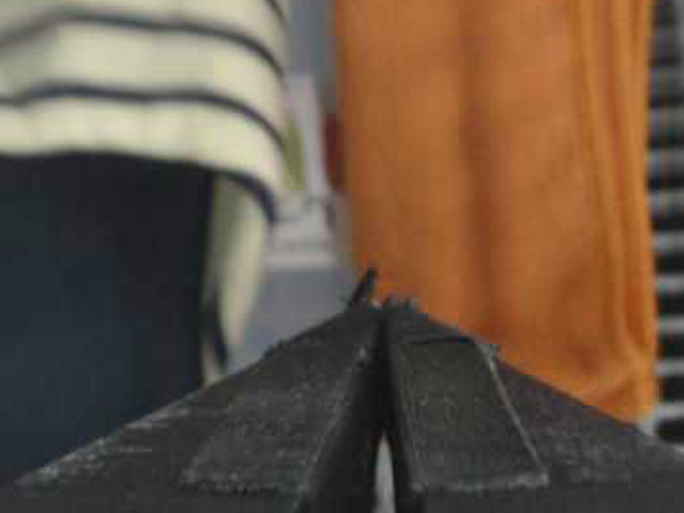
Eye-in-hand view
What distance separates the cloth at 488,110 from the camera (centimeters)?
Approximately 30.6 centimeters.
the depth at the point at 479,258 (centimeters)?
Approximately 30.0 centimeters.
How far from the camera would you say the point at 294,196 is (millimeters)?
Approximately 333 millimeters.
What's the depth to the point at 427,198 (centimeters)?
Approximately 30.8 centimeters.
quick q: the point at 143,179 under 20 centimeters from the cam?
No.
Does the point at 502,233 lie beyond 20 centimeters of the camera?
Yes.
